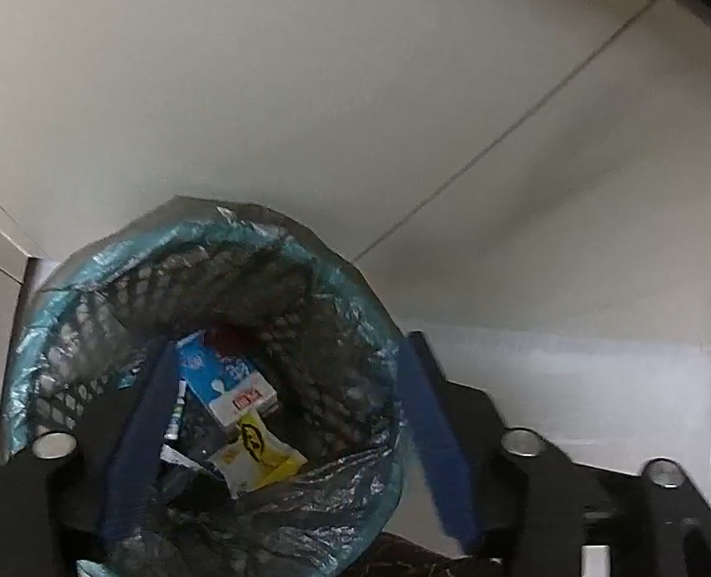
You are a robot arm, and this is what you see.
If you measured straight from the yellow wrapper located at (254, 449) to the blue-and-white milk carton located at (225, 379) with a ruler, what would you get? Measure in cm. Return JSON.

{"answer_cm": 8.0}

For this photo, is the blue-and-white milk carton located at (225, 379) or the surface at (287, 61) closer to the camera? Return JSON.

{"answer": "surface at (287, 61)"}

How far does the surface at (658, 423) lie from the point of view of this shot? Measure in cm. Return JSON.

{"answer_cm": 100.7}

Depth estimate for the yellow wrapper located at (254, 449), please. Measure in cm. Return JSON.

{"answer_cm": 47.2}

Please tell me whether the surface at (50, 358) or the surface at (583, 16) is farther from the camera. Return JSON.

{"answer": "surface at (50, 358)"}

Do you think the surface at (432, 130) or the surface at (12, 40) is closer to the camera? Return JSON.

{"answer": "surface at (12, 40)"}

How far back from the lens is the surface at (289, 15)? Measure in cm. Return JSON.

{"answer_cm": 18.8}

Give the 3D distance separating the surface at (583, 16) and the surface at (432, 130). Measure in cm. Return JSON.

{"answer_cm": 11.6}

